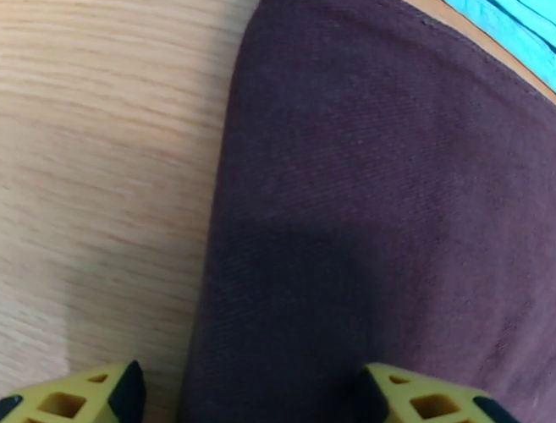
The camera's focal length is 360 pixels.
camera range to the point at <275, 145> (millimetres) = 89
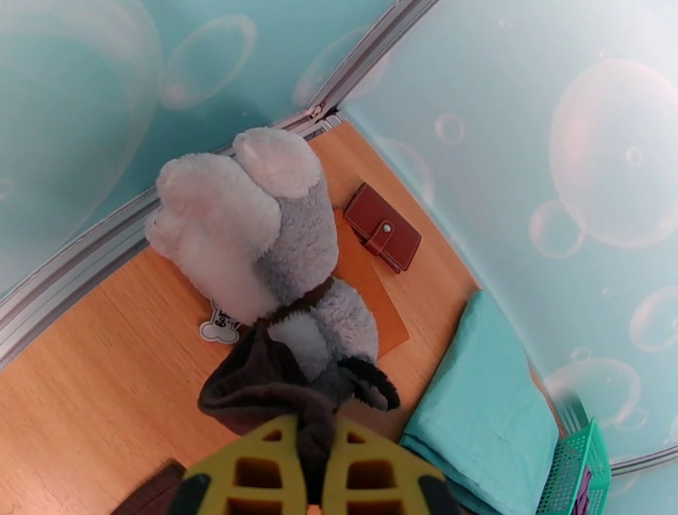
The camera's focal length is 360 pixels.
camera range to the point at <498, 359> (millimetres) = 458
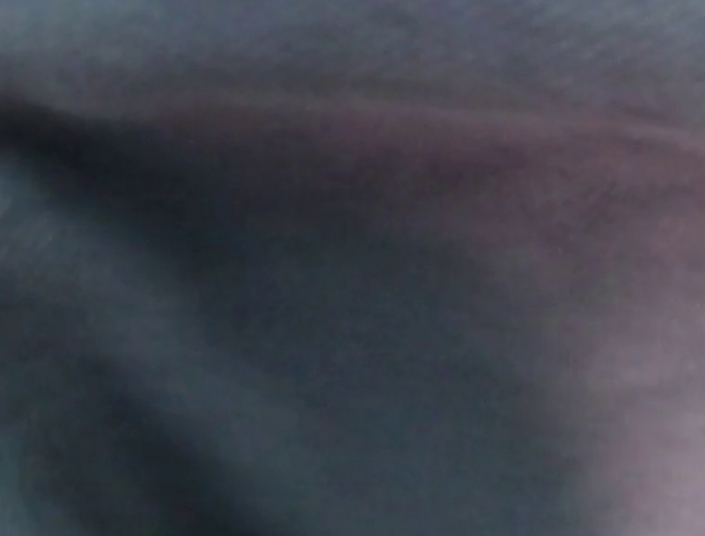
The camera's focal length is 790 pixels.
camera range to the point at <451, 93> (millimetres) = 73
